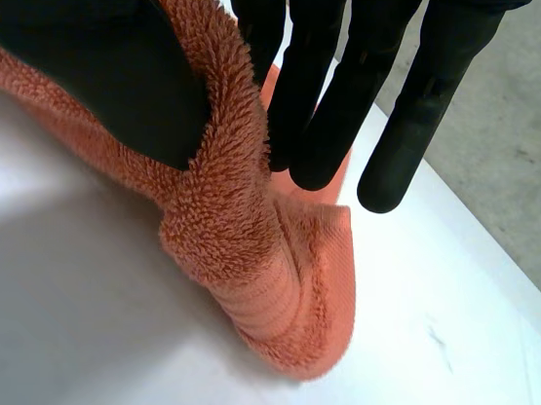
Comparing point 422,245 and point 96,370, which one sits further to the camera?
point 422,245

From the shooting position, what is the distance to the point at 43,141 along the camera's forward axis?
161mm

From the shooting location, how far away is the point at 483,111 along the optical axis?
56.4 centimetres

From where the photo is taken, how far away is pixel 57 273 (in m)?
0.133

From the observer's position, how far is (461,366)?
286 mm

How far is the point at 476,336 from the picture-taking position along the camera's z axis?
33.5 cm

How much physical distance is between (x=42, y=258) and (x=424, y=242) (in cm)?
35.1

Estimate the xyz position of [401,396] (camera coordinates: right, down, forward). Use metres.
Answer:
(0.075, 0.111, 0.220)

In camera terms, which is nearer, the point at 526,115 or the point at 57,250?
the point at 57,250

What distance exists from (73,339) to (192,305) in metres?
0.048

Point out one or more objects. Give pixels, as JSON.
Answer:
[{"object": "towel", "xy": [239, 234]}]

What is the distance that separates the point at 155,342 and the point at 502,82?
23.12 inches

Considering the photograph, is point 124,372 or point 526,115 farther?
point 526,115

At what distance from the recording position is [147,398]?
0.131 m

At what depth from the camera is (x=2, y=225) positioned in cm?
13.1

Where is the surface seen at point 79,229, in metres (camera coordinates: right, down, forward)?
(-0.075, 0.010, 0.148)

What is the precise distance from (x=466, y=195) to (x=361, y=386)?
495 millimetres

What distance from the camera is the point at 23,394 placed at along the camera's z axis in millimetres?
110
